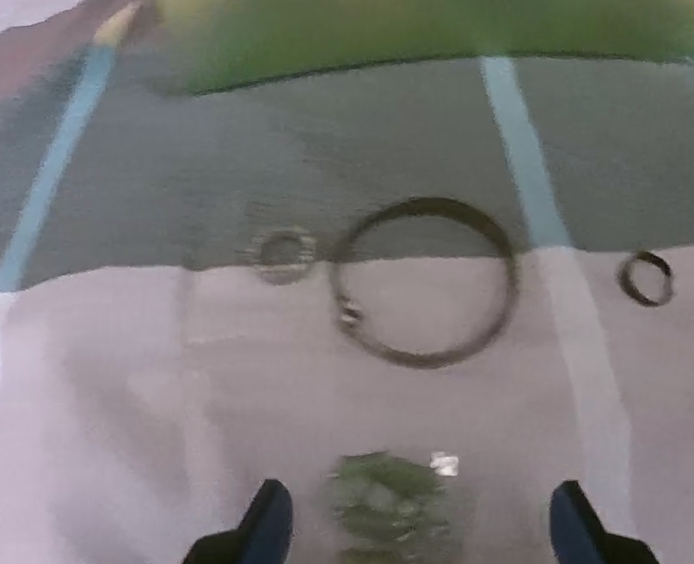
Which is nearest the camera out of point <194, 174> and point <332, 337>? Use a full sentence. In the depth comparison of point <194, 174> and point <332, 337>, the closer one is point <332, 337>.
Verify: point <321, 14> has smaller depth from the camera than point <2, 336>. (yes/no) No.
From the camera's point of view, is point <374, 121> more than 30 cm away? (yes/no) No.
